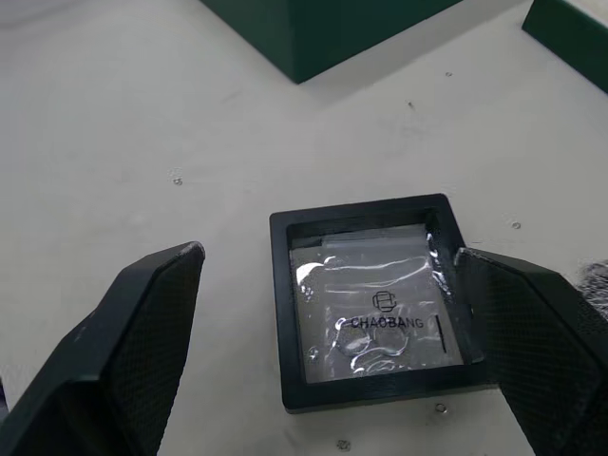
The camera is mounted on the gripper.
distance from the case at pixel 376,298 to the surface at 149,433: 9.0 cm
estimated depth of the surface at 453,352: 12.2 cm
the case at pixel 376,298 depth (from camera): 13.7 cm
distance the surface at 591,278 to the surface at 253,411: 13.2 cm
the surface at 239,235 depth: 15.6 cm
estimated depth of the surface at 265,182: 17.1 cm
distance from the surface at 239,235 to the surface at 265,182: 2.9 cm
